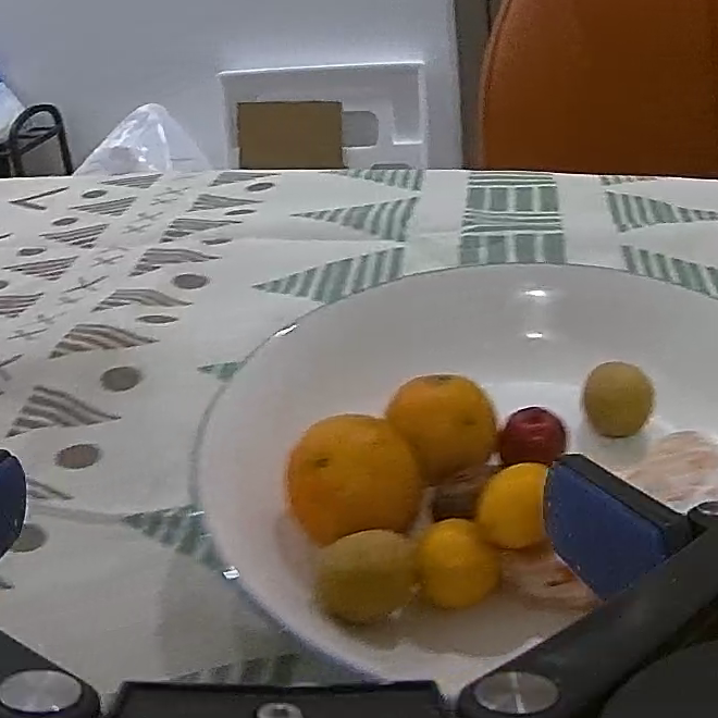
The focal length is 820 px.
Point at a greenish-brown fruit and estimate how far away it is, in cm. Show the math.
Location: (367, 574)
Edges: (313, 578), (417, 578)
Apparent span = 417 - 313 = 104 px
True span ≈ 2.7 cm
Distance = focal length * true span / apparent span = 820 * 2.7 / 104 = 21.3 cm
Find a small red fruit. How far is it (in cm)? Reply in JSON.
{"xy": [532, 435], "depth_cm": 24.7}
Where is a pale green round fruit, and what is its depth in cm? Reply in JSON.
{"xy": [619, 400], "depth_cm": 25.7}
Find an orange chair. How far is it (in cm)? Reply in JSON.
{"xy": [715, 58], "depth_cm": 67.4}
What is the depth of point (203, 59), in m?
1.837
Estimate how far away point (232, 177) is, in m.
0.571
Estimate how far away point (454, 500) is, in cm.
22.4
